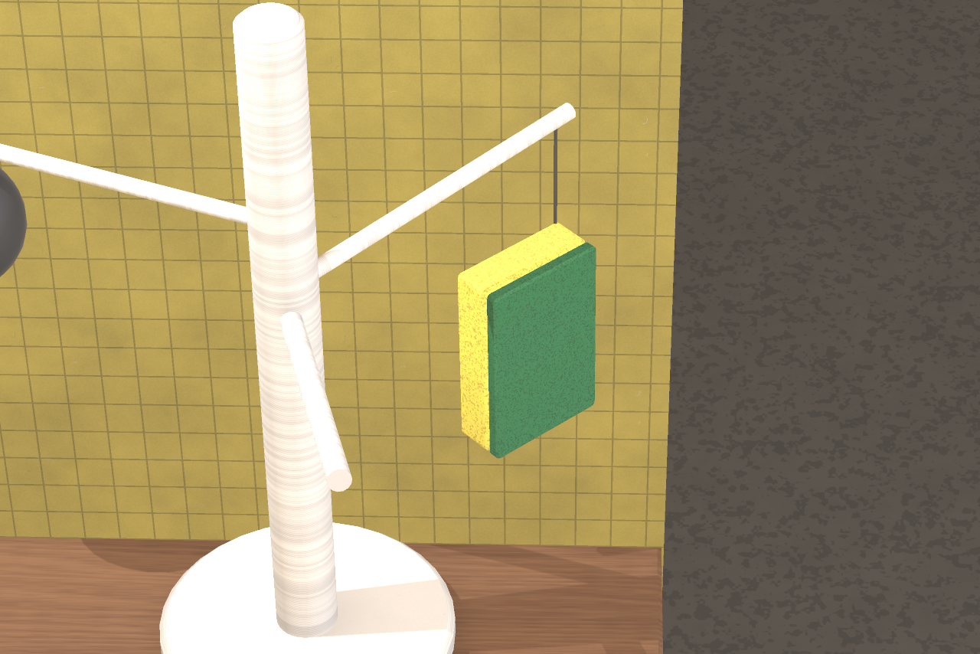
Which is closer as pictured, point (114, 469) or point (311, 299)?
point (311, 299)

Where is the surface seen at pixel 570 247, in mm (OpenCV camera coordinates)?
(34, -33, 1271)

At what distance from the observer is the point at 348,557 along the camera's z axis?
1.326m

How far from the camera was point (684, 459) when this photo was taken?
8.790ft

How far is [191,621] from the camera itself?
1295mm

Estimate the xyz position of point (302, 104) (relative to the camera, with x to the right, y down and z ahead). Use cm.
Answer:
(-7.0, -8.3, 112.4)

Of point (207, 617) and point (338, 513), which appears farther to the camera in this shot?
point (338, 513)

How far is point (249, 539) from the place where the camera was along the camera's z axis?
1.336 metres

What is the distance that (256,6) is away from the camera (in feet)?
3.662

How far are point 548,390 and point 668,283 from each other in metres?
0.296

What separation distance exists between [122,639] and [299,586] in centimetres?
9.2

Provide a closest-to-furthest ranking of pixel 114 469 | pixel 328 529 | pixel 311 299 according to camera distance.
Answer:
pixel 311 299 → pixel 328 529 → pixel 114 469

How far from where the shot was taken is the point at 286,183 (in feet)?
3.740

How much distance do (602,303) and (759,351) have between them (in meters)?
1.224

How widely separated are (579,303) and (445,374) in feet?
1.145

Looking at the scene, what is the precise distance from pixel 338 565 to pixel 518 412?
10.9 cm

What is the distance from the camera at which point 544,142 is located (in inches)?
60.12

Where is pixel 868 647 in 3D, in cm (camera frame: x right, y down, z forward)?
(31.3, 26.5, 249.1)

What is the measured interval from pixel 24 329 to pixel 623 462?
1.095 ft

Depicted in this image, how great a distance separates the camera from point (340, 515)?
1.689 metres

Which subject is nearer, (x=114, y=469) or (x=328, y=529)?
(x=328, y=529)

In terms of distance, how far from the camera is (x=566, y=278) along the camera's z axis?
1.267 metres

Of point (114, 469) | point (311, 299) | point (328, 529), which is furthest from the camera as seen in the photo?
point (114, 469)
